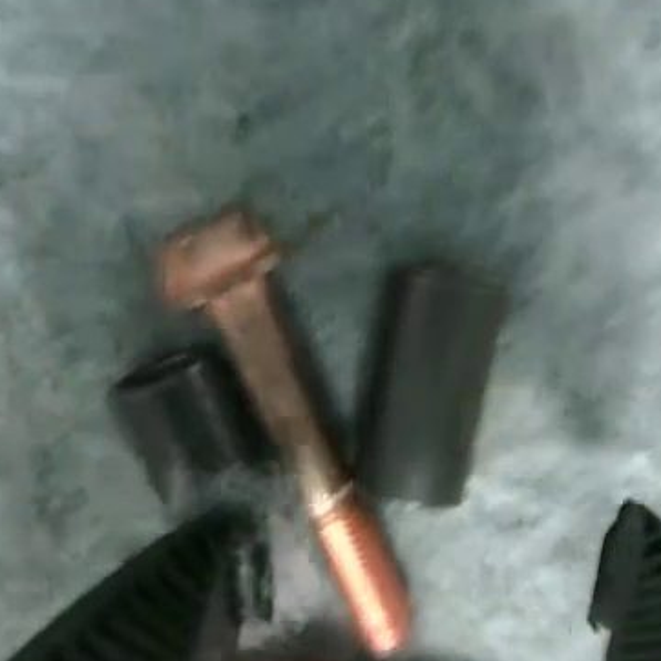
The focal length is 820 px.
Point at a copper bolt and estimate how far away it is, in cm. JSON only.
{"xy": [218, 262], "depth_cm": 11.8}
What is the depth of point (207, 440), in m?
0.12
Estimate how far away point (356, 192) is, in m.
0.12
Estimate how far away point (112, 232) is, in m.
0.12
